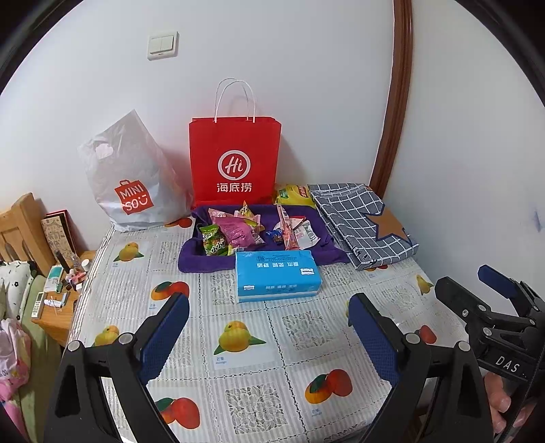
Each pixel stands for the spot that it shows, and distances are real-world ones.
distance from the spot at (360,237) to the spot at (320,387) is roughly 39.5 centimetres
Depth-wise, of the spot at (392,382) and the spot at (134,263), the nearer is the spot at (392,382).
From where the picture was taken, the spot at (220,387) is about 24.9 centimetres away.
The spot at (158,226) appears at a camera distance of 53.1 centimetres.
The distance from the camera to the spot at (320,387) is 26.0 centimetres.
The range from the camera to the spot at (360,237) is 53.0 centimetres.
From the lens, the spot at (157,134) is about 50.4 centimetres away.
